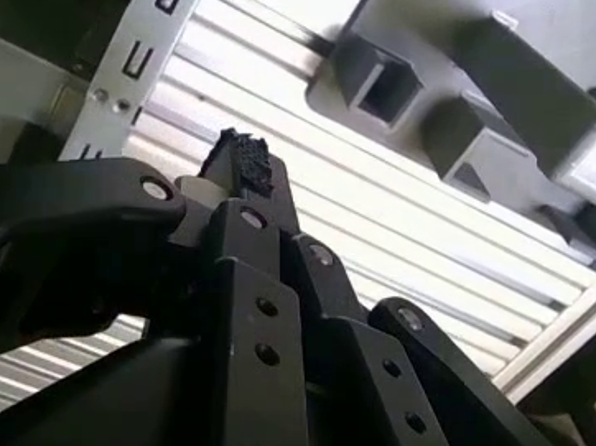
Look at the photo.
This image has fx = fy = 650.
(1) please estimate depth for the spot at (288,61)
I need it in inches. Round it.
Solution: roughly 14 inches
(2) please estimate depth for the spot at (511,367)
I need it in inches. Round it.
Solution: roughly 20 inches
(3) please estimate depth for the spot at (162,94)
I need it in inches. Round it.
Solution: roughly 14 inches
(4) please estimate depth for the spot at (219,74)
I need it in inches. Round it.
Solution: roughly 14 inches
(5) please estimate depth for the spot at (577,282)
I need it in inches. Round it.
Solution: roughly 19 inches
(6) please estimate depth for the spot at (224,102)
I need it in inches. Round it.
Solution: roughly 15 inches
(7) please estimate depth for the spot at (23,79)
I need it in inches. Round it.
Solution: roughly 8 inches
